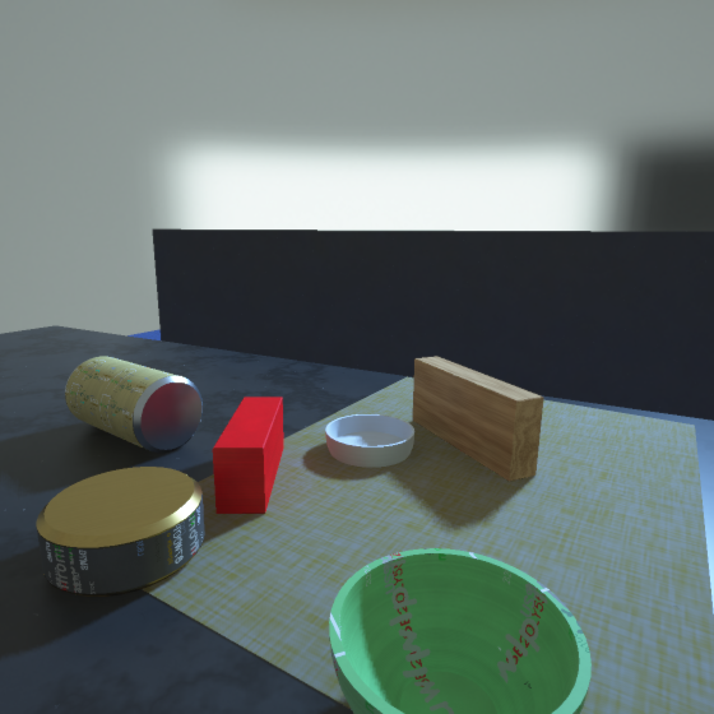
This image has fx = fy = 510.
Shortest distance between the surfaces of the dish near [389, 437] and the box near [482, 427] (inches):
1.3 inches
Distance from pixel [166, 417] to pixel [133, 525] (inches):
6.7 inches
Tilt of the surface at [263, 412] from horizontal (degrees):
0°
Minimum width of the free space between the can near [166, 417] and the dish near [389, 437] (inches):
4.4 inches
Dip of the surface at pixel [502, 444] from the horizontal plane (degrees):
90°
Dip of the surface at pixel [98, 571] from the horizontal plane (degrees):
90°
